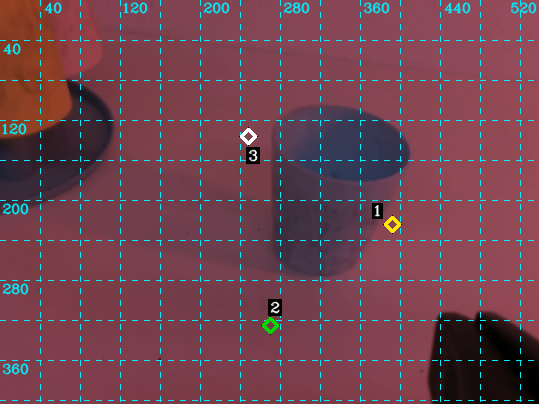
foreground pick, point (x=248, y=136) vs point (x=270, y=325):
point (x=270, y=325)
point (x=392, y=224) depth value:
36.8 centimeters
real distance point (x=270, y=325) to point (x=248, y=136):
19.1 centimeters
